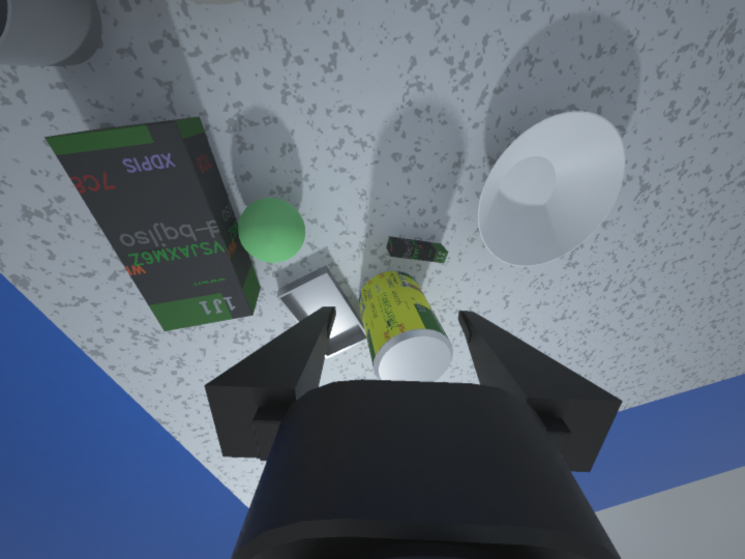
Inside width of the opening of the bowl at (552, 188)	5.6 in
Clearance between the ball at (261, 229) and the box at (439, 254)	3.4 in
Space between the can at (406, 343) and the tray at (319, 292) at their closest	0.3 in
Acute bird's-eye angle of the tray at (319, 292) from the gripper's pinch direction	64°
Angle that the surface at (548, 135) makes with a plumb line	46°
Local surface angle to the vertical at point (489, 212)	46°
